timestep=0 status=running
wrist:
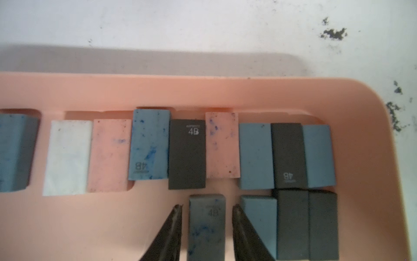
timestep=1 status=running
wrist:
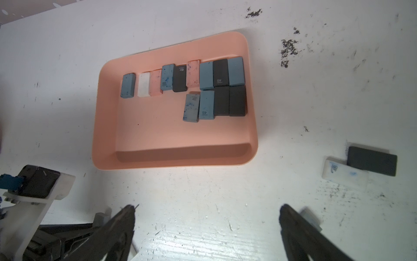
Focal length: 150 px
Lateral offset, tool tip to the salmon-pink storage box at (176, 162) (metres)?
0.053 metres to the left or so.

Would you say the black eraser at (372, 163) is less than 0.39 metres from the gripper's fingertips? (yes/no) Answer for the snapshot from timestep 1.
Yes

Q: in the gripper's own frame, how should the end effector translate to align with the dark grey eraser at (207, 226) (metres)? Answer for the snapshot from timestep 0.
Jog 0.000 metres to the left and 0.003 metres down.

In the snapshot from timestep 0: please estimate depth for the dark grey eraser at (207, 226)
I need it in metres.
0.091 metres.

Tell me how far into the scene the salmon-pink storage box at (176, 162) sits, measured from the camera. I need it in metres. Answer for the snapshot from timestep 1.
I'd estimate 0.247 metres.

